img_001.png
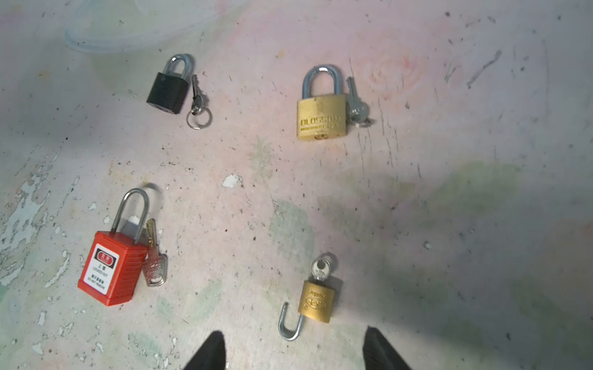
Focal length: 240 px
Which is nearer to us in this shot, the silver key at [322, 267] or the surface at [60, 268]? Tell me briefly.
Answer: That's the silver key at [322, 267].
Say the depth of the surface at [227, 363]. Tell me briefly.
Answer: 16.6 centimetres from the camera.
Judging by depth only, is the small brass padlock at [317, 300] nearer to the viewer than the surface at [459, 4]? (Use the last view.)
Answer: Yep
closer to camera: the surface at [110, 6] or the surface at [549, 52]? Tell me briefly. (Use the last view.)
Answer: The surface at [549, 52] is nearer.
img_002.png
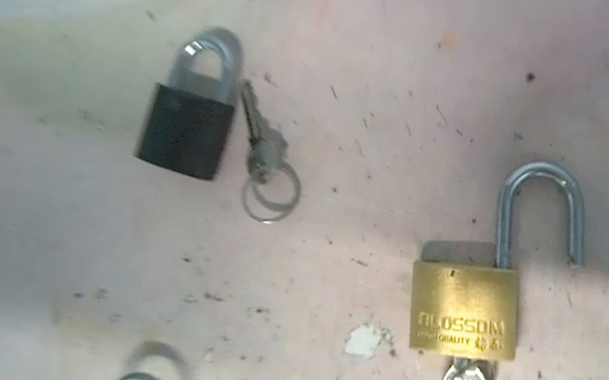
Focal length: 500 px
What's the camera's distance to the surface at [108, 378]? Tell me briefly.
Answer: It's about 23.3 centimetres away.
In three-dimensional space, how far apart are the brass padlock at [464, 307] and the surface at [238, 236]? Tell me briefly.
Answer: Around 9.2 centimetres, point to point.
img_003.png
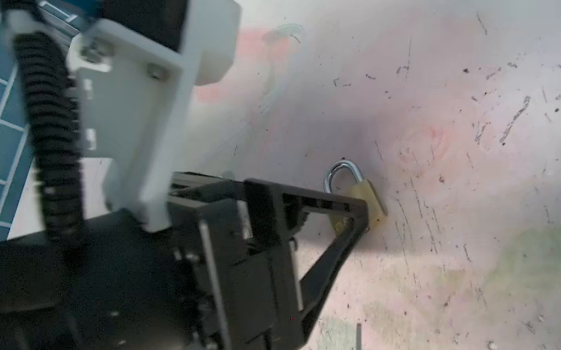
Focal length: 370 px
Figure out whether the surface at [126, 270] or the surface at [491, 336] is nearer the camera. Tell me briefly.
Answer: The surface at [126, 270], by the look of it.
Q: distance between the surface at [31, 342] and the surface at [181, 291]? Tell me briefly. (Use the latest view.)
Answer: 4.0 centimetres or so.
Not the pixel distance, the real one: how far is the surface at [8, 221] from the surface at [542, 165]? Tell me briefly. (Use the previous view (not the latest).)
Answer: My estimate is 22.6 centimetres.
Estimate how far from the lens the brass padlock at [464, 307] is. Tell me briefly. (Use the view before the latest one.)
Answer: Its depth is about 16.1 centimetres.
